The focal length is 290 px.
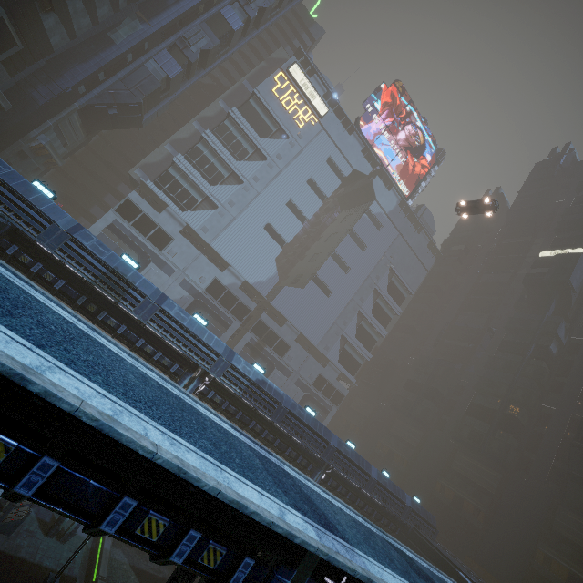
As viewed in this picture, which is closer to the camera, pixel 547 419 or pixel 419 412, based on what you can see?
pixel 547 419

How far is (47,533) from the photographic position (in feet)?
53.4

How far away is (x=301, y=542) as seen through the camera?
5.36m

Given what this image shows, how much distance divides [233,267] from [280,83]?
32203mm

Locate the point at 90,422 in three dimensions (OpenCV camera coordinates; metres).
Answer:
(-2.68, 1.74, 3.89)

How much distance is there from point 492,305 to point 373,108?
148 feet

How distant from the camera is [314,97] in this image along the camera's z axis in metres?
51.4

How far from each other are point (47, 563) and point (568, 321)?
64.5 meters

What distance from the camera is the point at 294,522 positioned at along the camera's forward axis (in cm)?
593

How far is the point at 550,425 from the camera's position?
127 feet

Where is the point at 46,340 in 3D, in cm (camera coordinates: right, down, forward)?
(-420, 84, 500)

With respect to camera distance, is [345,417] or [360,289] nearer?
[360,289]

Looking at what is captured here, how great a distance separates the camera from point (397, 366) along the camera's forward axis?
2442 inches

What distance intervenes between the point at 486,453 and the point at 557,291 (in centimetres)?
2840

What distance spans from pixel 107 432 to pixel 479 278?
74835mm

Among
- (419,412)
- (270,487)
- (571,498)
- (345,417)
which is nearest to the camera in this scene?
(270,487)

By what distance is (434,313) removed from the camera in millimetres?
66500

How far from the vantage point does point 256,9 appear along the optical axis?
4172cm

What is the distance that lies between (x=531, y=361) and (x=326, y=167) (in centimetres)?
4525

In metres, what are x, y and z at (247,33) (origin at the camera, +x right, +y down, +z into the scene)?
(-6.70, -39.18, 44.22)

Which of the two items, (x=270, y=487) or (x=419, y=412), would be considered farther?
(x=419, y=412)

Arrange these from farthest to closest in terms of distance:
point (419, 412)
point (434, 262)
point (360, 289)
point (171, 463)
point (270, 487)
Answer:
1. point (434, 262)
2. point (360, 289)
3. point (419, 412)
4. point (270, 487)
5. point (171, 463)

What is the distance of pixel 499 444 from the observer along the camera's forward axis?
38.0 m
